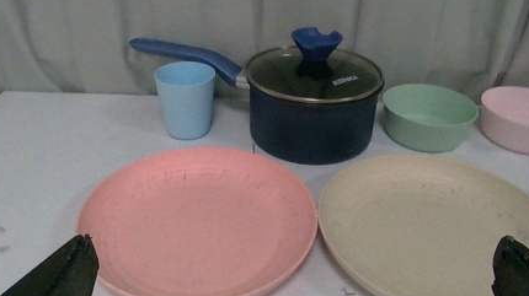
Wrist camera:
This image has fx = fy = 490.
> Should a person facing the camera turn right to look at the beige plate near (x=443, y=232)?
no
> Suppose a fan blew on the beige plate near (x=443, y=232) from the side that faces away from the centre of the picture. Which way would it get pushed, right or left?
left
